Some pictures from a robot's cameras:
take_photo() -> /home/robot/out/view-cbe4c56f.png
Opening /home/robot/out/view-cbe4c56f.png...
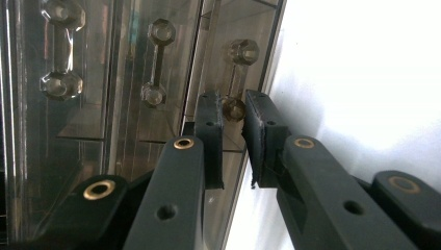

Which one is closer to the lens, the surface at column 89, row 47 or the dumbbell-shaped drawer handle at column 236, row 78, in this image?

surface at column 89, row 47

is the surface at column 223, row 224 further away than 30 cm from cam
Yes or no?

no

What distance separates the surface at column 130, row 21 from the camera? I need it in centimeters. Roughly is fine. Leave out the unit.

9

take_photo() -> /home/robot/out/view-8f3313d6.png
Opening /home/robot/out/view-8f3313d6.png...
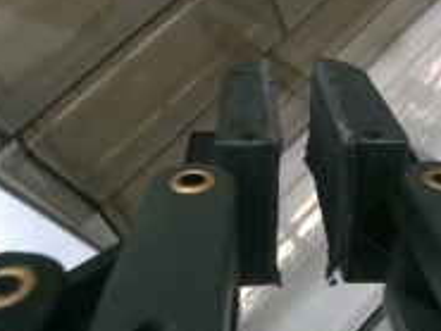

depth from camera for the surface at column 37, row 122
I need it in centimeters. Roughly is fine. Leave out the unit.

12

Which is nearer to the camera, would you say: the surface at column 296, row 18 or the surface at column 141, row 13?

surface at column 141, row 13

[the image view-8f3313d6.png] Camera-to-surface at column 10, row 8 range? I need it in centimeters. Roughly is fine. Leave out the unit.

10

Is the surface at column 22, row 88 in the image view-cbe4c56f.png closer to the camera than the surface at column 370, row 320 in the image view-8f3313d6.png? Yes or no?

yes

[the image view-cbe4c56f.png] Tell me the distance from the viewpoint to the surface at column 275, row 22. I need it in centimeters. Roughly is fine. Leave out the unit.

11

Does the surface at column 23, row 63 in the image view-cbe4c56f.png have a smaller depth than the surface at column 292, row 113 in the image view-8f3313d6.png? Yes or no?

yes

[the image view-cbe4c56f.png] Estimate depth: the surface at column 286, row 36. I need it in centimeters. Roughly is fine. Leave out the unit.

10

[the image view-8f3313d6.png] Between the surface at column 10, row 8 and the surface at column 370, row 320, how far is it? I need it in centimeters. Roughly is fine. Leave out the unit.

11

